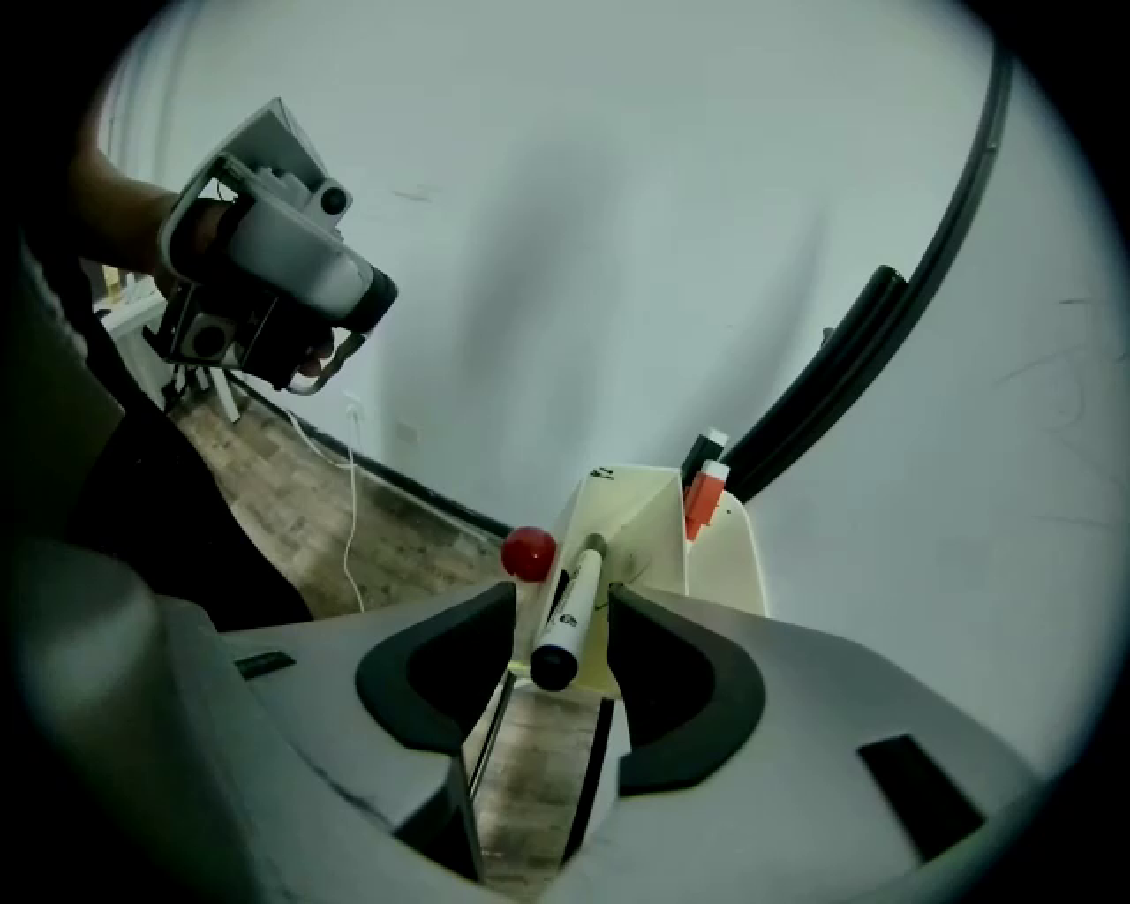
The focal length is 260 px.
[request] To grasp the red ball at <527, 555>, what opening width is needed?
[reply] It measures about 2.8 centimetres.
